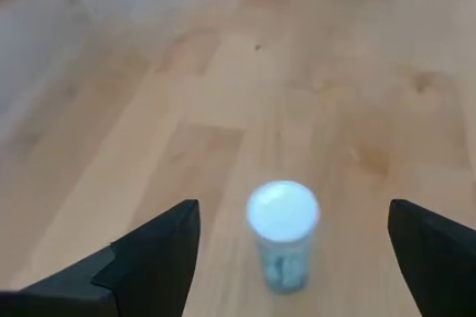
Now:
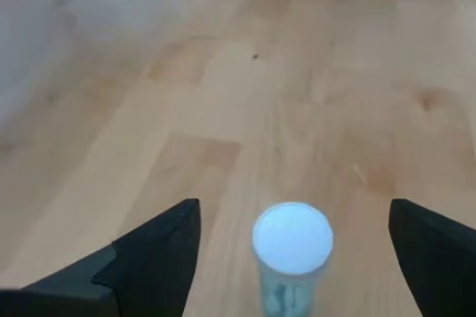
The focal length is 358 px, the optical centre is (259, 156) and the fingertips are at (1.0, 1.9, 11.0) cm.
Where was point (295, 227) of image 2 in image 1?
[285, 201]
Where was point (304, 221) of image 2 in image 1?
[292, 196]
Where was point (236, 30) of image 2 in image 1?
[239, 21]
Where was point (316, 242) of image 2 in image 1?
[303, 214]
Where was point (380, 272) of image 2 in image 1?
[374, 248]
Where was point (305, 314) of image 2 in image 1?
[302, 281]
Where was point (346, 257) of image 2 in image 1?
[340, 232]
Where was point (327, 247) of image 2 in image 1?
[312, 218]
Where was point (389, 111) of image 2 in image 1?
[385, 95]
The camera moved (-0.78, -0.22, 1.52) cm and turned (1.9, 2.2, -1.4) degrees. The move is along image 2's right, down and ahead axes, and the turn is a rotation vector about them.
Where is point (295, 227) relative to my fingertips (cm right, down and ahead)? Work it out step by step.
In image 1: (285, 201)
Lens distortion: small
Corrected for the turn = (285, 201) rotated by (-1.9, -2.2, 1.4) degrees = (270, 213)
Parallax in x = 270 − 295 = -25 px
Pixels from centre = 270 − 259 = 11 px
Depth = (focal length × move right − pixels from centre × move ahead) ÷ parallax = (358 × (-0.78) − 11 × 1.52) ÷ (-25) = (-279.24 − 16.72) ÷ (-25) = -295.96 ÷ (-25) = 11.8 cm
Right of the camera = (x − centre x) × depth ÷ focal length = (295 − 259) × 11.8 ÷ 358 = 1.2 cm
Down from the camera = (y − centre y) × depth ÷ focal length = (227 − 156) × 11.8 ÷ 358 = 2.3 cm
Offset = (right, down, depth) − fingertips = (1.2, 2.3, 11.8) − (1.0, 1.9, 11.0) = (0.2, 0.4, 0.8) cm
If I closed now, would that point be between the fingertips? maybe
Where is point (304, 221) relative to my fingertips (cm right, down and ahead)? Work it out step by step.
In image 1: (292, 196)
Lens distortion: small
Corrected for the turn = (292, 196) rotated by (-1.9, -2.2, 1.4) degrees = (277, 209)
Parallax in x = 277 − 304 = -27 px
Pixels from centre = 277 − 259 = 18 px
Depth = (focal length × move right − pixels from centre × move ahead) ÷ parallax = (358 × (-0.78) − 18 × 1.52) ÷ (-27) = (-279.24 − 27.36) ÷ (-27) = -306.6 ÷ (-27) = 11.4 cm
Right of the camera = (x − centre x) × depth ÷ focal length = (304 − 259) × 11.4 ÷ 358 = 1.4 cm
Down from the camera = (y − centre y) × depth ÷ focal length = (221 − 156) × 11.4 ÷ 358 = 2.1 cm
Offset = (right, down, depth) − fingertips = (1.4, 2.1, 11.4) − (1.0, 1.9, 11.0) = (0.4, 0.2, 0.4) cm
If I closed now, would that point be between the fingertips? yes
